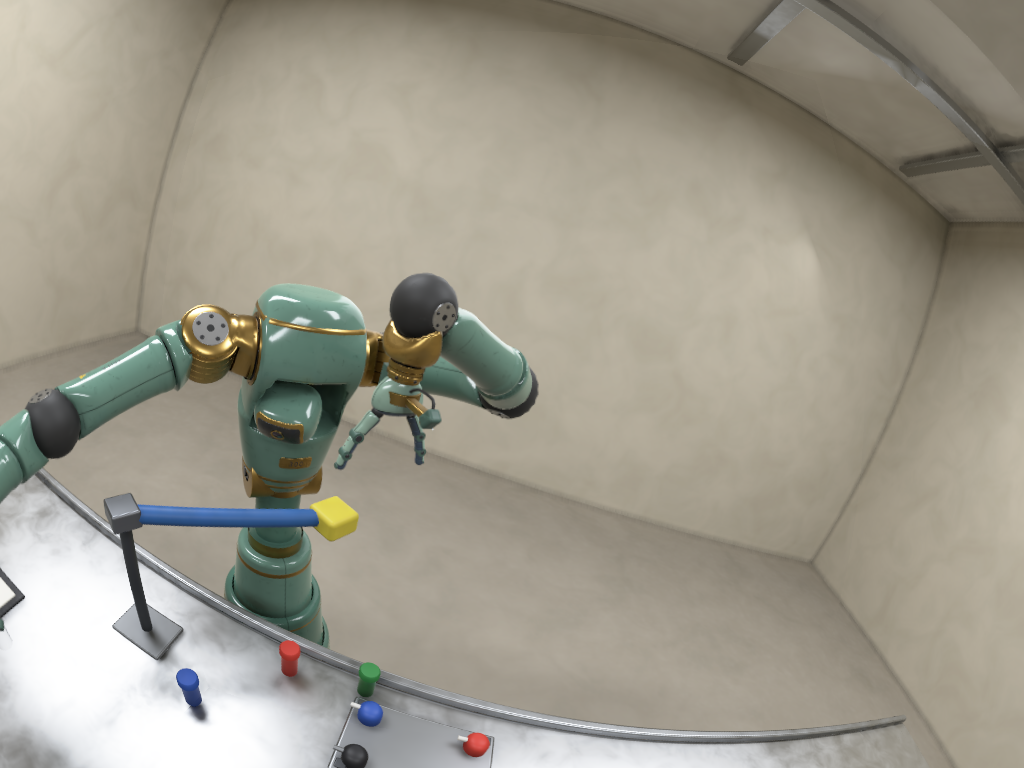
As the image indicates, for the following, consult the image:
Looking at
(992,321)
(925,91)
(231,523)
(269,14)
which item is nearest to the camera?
(231,523)

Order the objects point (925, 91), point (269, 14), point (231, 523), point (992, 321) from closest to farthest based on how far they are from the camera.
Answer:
point (231, 523), point (925, 91), point (992, 321), point (269, 14)

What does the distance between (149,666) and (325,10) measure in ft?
12.827

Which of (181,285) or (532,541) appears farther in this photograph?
(181,285)

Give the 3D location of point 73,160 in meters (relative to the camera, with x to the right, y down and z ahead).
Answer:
(-3.054, -1.556, 1.762)

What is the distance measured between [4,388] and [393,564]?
2851 millimetres

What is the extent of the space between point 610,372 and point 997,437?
115.12 inches

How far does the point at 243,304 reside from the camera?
3.000 m

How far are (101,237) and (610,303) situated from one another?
12.931 feet

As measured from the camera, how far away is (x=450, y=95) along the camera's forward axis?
8.383 feet

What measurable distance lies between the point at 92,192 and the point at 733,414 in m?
5.086

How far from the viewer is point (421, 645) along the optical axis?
5.131 feet

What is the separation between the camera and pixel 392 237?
111.29 inches

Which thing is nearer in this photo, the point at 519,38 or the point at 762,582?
the point at 519,38

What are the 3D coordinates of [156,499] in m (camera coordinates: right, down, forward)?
(-1.703, 0.553, 1.629)

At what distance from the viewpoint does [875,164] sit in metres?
2.410

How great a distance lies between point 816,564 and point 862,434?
1.259 meters

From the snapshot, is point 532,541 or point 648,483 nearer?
point 532,541

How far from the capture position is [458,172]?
8.842 feet

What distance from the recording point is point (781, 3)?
55.11 inches

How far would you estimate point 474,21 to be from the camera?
7.852 feet

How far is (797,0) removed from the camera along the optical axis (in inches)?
49.69

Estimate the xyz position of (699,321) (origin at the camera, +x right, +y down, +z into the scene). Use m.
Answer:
(1.272, -0.424, 2.847)
